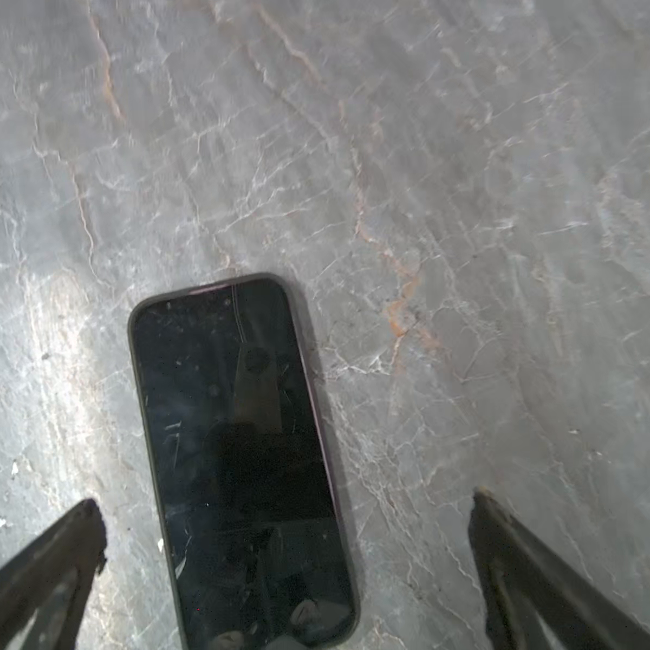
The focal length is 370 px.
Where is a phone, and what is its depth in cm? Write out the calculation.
Pixel: (257, 556)
Edges: (155, 486), (324, 454)
Span in the image = √((324 − 155)² + (486 − 454)²) = 172 px
Physical span ≈ 7.3 cm
Distance = focal length × physical span ÷ span in the image = 370 × 7.3 ÷ 172 = 15.7 cm
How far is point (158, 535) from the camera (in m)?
0.160
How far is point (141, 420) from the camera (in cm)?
16.5
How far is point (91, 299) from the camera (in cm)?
16.9
